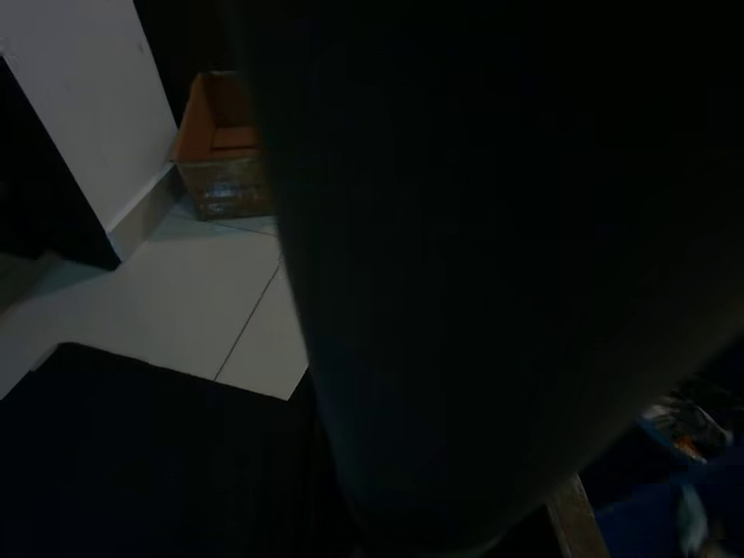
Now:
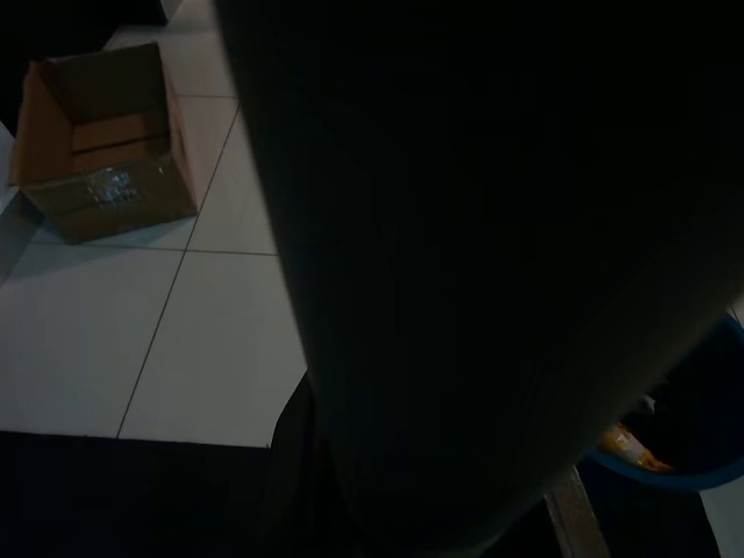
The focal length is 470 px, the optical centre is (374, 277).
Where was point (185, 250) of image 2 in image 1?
hidden
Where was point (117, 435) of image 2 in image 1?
[215, 379]
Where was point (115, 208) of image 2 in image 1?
[243, 194]
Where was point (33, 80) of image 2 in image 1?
[197, 86]
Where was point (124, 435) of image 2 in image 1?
[220, 381]
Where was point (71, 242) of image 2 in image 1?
[201, 218]
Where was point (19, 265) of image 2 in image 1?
[157, 230]
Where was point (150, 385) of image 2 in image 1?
[247, 344]
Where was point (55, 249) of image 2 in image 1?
[186, 222]
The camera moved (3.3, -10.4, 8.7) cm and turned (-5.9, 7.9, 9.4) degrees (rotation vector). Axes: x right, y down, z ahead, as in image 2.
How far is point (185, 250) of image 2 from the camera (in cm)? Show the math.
In image 1: hidden, so can't triangulate
Estimated depth ≈ 101.3 cm
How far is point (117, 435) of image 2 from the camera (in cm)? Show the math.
In image 1: (215, 379)
Lens distortion: small
Corrected for the turn = (215, 379) rotated by (5.9, -7.9, -9.4) degrees = (159, 364)
Disparity in y = 364 - 435 = -71 px
Pixels from centre = 364 - 277 = 87 px
Depth = (focal length × move down - pixels from centre × move ahead) / disparity = (470 × (-10.4) - 87 × 8.7) / (-71) = (-4888 - 756.9) / (-71) = -5644.9 / (-71) = 79.5 cm
